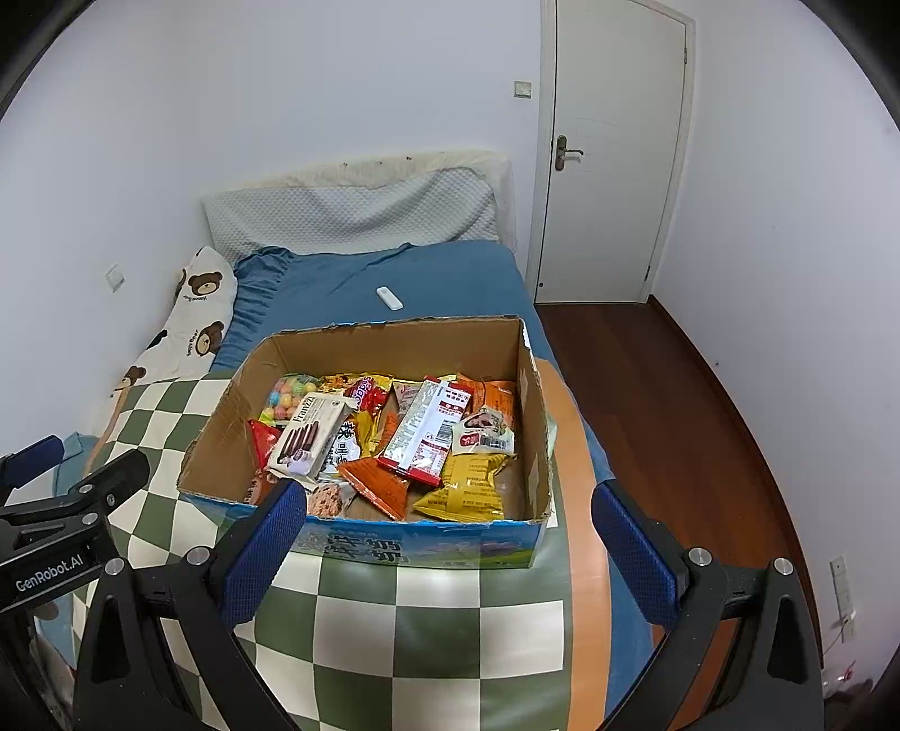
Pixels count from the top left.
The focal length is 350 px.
shallower of the white door at pixel x=607, y=146 and the yellow bag at pixel x=469, y=489 = yellow bag
range the small white remote at pixel x=389, y=297 to the orange bag at pixel x=374, y=481 (cm) = 103.9
lens-to-white Franzzi biscuit pack at pixel x=309, y=435 distance (cm) = 33.6
the red-and-white packet at pixel x=430, y=430 grip opening (cm) = 5.3
